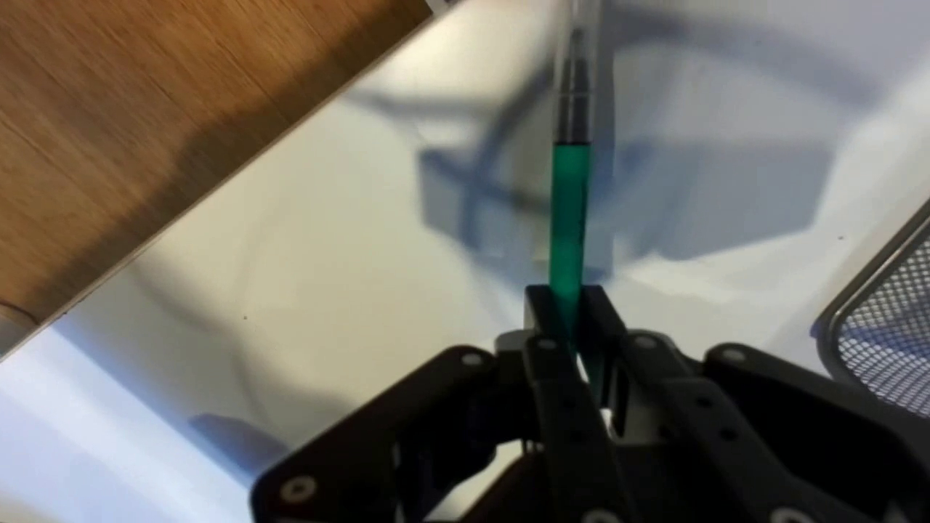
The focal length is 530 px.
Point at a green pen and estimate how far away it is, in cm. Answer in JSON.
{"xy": [576, 49], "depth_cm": 14.9}
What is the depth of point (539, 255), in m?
0.20
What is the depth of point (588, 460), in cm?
8.2
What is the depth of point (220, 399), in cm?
23.9
